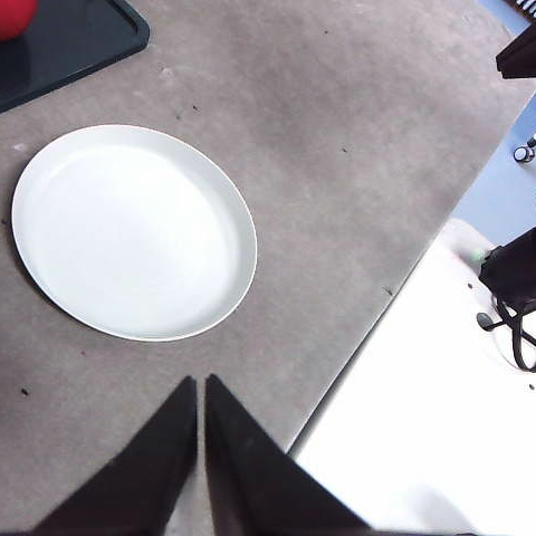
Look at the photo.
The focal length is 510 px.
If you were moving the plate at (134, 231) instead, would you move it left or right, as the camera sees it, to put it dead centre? right
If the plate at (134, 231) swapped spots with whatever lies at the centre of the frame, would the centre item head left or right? left
